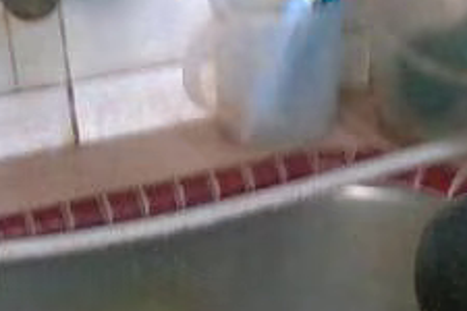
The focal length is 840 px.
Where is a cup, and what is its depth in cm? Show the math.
Pixel: (262, 69)
Edges: (187, 55), (339, 71)
Size in pixels = sqrt((339 - 187)^2 + (71 - 55)^2) = 153 px
True size ≈ 8.7 cm
Distance from the camera = focal length * true size / size in pixels = 840 * 8.7 / 153 = 47.8 cm
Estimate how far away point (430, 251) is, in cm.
10.4
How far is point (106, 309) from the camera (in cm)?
42.8
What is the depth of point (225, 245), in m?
0.43
